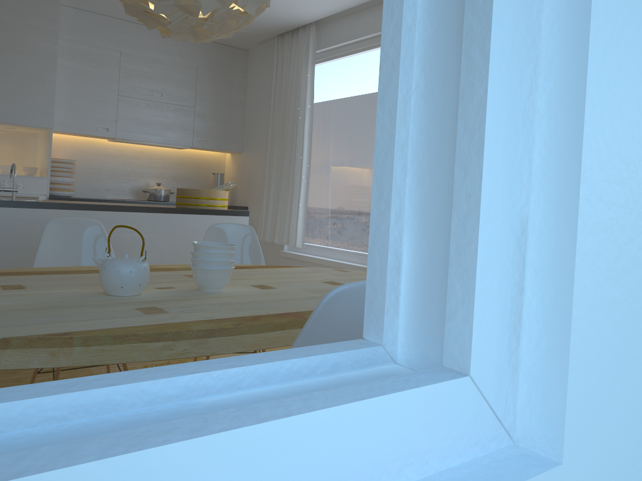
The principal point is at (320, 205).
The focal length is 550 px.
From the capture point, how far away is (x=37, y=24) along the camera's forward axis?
4765 millimetres

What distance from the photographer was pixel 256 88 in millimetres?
6072

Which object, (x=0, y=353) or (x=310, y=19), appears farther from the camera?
(x=310, y=19)

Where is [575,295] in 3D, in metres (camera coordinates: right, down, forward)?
(0.08, 0.03, 0.18)

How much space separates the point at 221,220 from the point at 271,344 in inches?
100

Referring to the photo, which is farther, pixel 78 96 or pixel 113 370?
pixel 78 96

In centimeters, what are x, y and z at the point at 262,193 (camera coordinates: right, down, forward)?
(-62, -13, 587)

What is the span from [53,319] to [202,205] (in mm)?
2615

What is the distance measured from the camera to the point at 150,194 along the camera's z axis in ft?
19.0

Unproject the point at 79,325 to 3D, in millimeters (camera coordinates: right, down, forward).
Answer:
(-558, 278, 1281)

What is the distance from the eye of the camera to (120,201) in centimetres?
525

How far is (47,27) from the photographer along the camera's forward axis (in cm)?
481

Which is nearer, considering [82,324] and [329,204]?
[82,324]

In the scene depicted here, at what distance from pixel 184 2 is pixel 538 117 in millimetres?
1777

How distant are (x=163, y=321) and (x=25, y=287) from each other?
63cm

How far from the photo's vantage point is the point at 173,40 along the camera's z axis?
1927 millimetres

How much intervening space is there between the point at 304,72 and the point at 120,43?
71.9 inches

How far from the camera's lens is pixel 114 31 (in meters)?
5.35

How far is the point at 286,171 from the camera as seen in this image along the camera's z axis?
17.5 feet

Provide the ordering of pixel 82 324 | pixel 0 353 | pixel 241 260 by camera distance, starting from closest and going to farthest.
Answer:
pixel 0 353 → pixel 82 324 → pixel 241 260

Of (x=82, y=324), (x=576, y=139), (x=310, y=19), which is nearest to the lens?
(x=576, y=139)

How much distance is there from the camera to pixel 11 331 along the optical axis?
1.20 m

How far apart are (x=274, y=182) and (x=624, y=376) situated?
17.7 feet
